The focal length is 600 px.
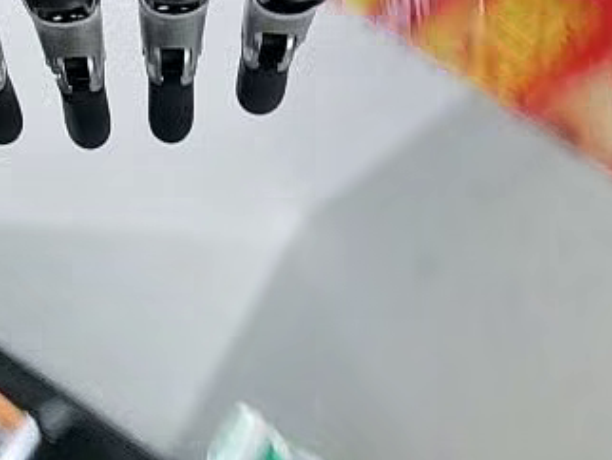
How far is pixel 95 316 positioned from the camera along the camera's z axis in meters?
0.908

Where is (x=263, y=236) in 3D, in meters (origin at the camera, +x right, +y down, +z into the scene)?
(-0.070, 0.011, 0.985)

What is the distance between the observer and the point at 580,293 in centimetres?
44.1

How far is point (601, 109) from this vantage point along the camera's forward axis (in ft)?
0.792

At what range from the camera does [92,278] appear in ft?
2.940

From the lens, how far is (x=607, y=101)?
9.37 inches

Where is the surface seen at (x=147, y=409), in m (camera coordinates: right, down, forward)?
(-0.257, 0.295, 0.967)

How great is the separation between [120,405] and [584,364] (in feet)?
2.448

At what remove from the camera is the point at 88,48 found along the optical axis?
0.144 meters

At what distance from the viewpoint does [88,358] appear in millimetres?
914

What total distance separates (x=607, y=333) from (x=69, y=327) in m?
0.739

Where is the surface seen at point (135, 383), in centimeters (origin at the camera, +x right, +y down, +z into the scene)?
(-27.2, 24.9, 95.0)

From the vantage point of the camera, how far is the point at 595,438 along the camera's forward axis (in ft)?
1.133

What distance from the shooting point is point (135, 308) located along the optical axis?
928 millimetres

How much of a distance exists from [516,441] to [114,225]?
66.0cm

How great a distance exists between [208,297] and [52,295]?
0.249 metres
